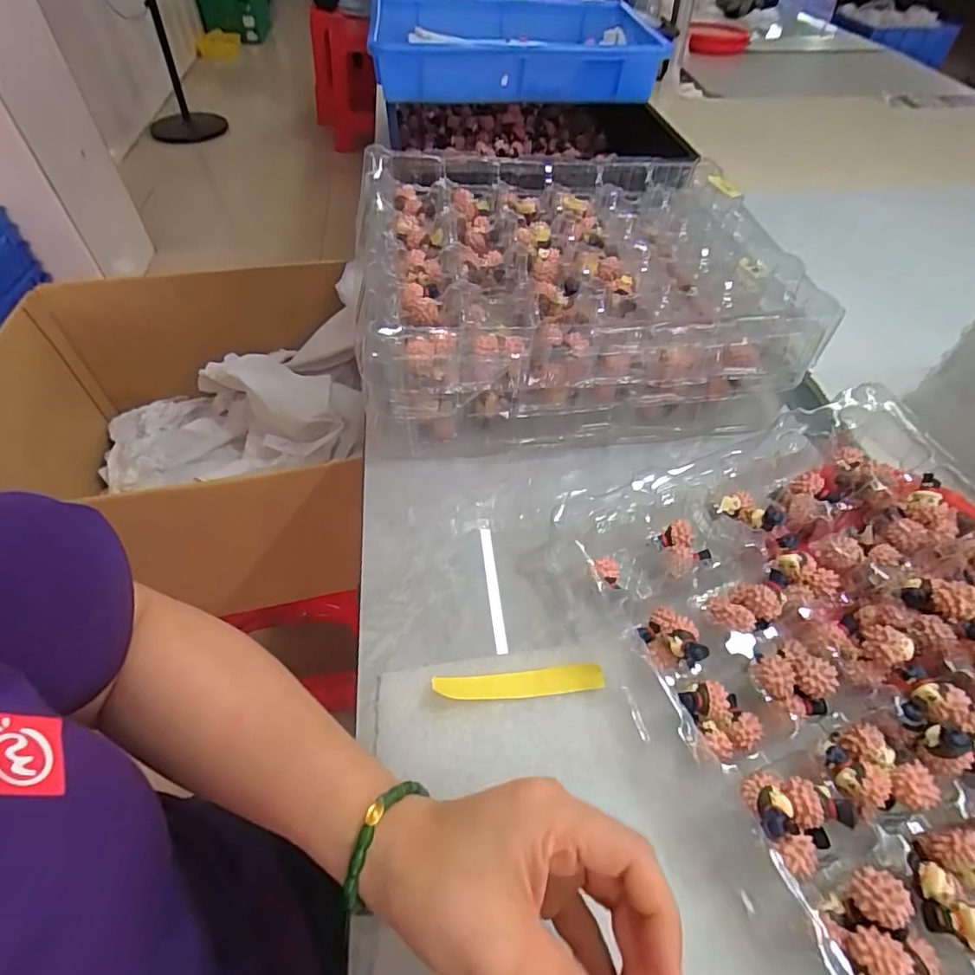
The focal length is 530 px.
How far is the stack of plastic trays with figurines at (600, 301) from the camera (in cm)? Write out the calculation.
Opposite edges: (356, 311), (841, 311)
Actual size ≈ 44.5 cm
Size in pixels = 841 - 356 = 485 px
Depth = focal length * actual size / size in pixels = 530 * 44.5 / 485 = 48.6 cm
